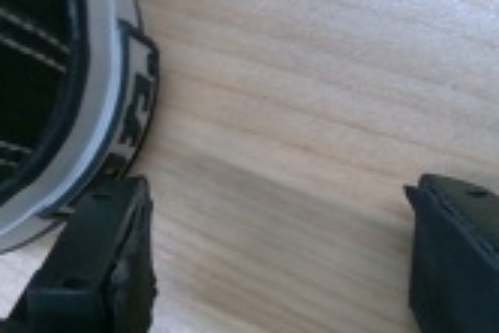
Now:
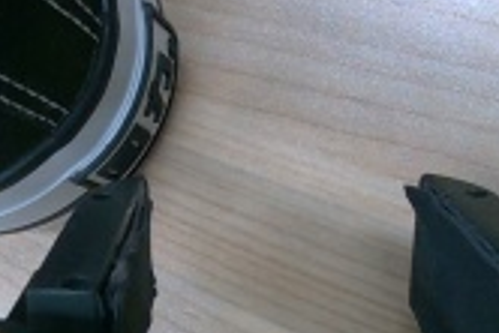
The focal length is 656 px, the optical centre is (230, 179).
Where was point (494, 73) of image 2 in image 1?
out of view
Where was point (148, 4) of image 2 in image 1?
[125, 22]
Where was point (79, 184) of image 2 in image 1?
[47, 217]
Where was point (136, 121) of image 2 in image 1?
[110, 150]
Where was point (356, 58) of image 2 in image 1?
[352, 78]
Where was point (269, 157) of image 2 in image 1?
[254, 182]
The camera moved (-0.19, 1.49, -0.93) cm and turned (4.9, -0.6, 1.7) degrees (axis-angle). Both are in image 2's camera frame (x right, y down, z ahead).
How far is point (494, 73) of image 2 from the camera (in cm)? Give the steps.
Match in image 1: out of view, so can't triangulate
Estimated depth ≈ 12.2 cm
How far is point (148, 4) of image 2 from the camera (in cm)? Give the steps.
Match in image 1: (125, 22)
Lens distortion: small
Corrected for the turn = (125, 22) rotated by (-4.9, 0.6, -1.7) degrees = (130, 83)
Parallax in y = 83 − 4 = 79 px
Pixels from centre = 83 − 179 = -96 px
Depth = (focal length × move down − pixels from centre × move ahead) ÷ parallax = (656 × 1.49 − (-96) × (-0.93)) ÷ 79 = (977.44 − 89.28) ÷ 79 = 888.16 ÷ 79 = 11.2 cm
